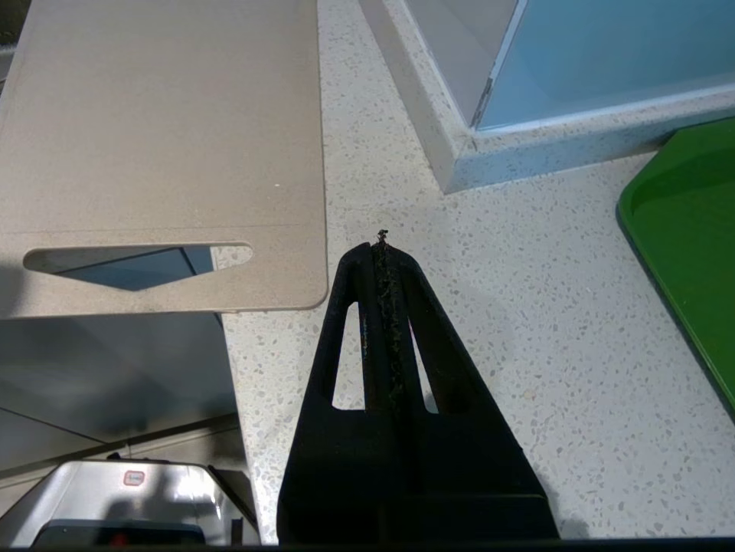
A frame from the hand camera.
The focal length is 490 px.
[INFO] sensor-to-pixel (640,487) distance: 28.5 cm
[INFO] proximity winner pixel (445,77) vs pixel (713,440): Pixel (713,440)
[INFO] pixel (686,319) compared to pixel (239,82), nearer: Pixel (686,319)
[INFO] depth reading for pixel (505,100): 31.7 cm
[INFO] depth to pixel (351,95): 40.1 cm
